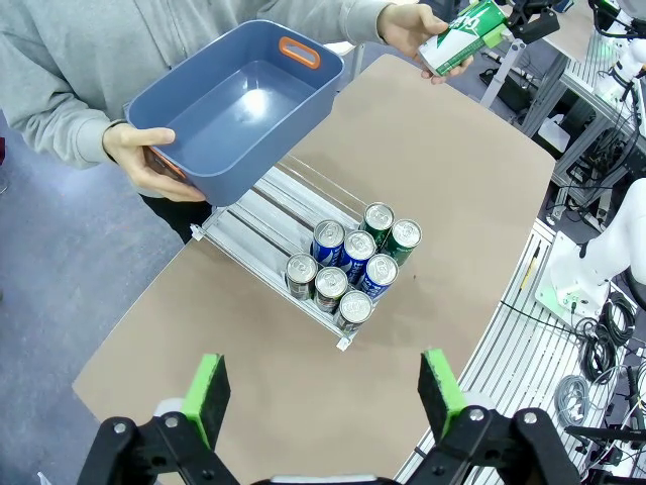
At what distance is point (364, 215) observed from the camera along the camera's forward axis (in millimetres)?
602

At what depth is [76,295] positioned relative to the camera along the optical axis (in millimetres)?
1486

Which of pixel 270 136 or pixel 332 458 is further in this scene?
pixel 332 458

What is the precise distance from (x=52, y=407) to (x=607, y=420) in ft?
7.179

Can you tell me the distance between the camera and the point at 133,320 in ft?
2.096

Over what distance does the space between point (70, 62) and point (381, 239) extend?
0.604m

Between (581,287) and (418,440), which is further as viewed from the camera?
(581,287)

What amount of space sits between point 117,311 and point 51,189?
0.933 metres

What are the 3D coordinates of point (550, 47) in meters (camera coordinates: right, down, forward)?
(2.118, -1.844, 2.581)

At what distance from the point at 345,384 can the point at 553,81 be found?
1.844 metres

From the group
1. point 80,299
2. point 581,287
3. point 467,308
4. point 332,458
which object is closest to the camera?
point 332,458

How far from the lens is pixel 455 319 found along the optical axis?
68.7cm

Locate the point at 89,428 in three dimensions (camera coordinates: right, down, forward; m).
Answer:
(-1.067, 0.833, 1.250)

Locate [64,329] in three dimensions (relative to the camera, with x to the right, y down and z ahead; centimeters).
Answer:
(-126.6, 41.3, 141.3)

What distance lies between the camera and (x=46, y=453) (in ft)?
3.789

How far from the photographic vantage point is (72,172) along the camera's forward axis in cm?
175.4

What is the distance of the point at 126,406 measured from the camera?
573 millimetres

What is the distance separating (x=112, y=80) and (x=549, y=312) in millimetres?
1123

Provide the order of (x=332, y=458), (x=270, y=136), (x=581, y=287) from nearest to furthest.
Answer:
1. (x=270, y=136)
2. (x=332, y=458)
3. (x=581, y=287)

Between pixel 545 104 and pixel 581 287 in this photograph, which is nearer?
pixel 581 287

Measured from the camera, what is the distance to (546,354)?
2.629 ft

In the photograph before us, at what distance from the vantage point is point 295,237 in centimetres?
72.4

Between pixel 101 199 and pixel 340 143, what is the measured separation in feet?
4.984
